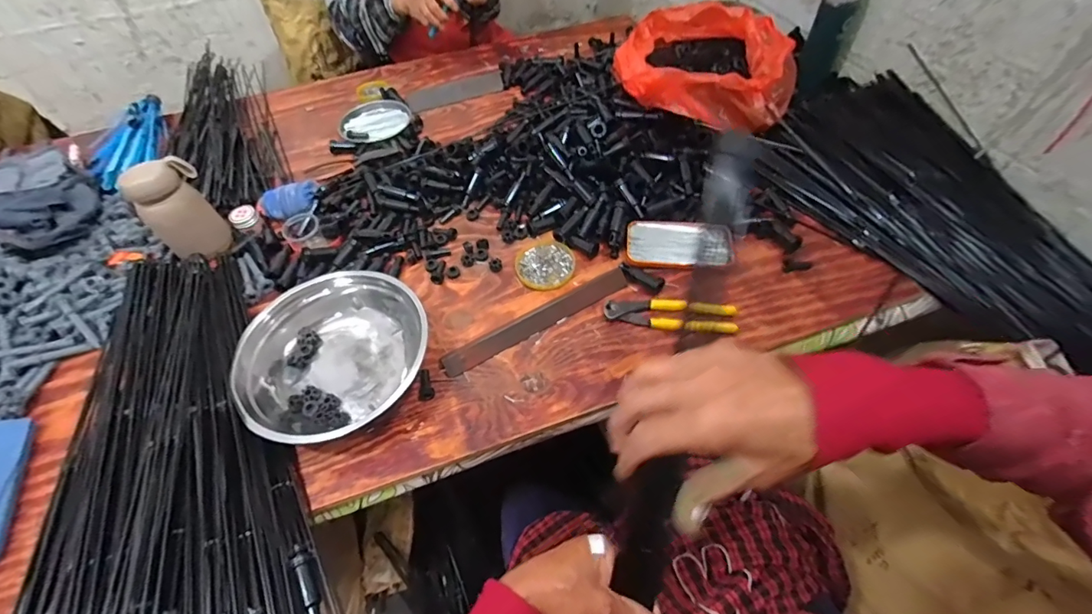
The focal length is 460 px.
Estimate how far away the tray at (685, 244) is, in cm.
65.1
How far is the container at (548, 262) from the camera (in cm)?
66.2
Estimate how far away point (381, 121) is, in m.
0.875
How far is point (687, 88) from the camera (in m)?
0.718
